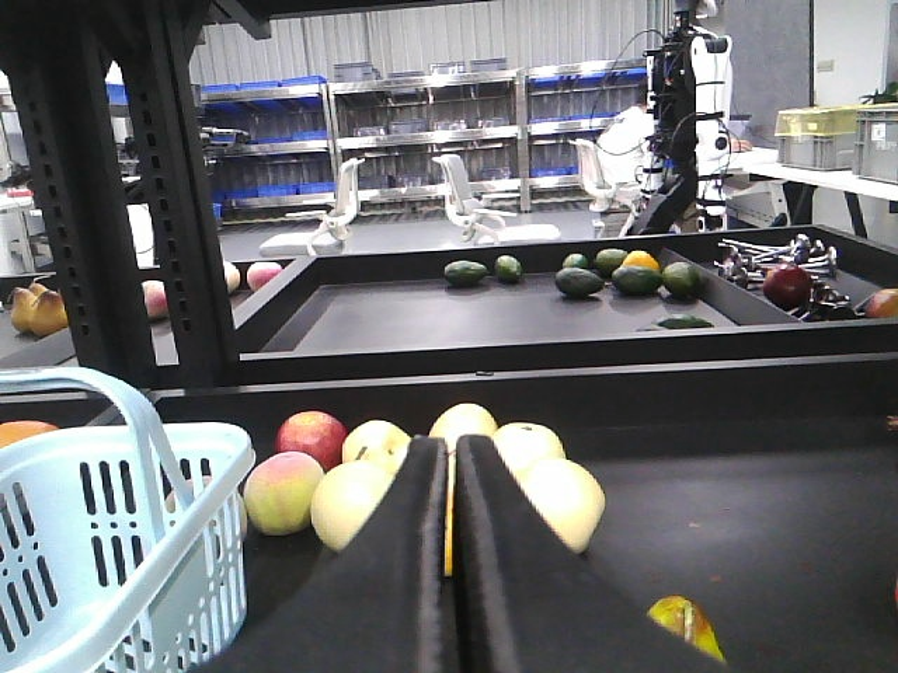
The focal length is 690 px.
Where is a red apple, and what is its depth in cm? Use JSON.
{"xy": [787, 286], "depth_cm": 117.8}
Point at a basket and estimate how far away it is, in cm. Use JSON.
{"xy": [117, 609], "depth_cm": 33.8}
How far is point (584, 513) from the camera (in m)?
0.57
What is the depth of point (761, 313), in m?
1.08
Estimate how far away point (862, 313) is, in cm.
107.9
